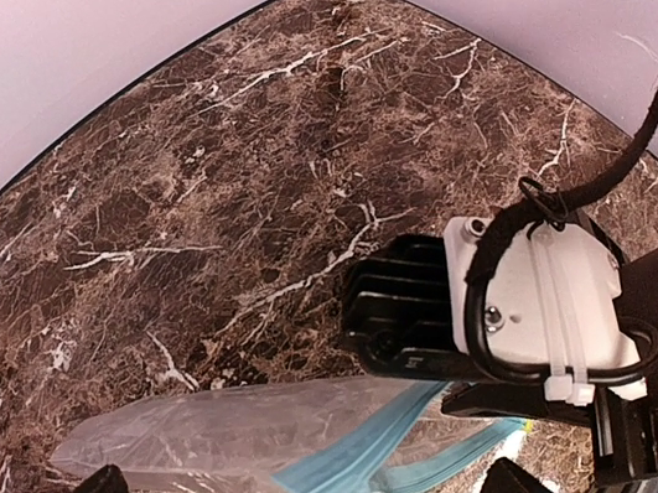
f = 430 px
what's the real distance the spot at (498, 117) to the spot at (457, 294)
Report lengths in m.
0.484 meters

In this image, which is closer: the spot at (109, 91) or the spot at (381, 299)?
the spot at (381, 299)

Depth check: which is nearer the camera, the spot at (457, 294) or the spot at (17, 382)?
the spot at (457, 294)

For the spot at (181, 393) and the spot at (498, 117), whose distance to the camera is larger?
the spot at (498, 117)

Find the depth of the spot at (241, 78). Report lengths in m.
0.513 meters

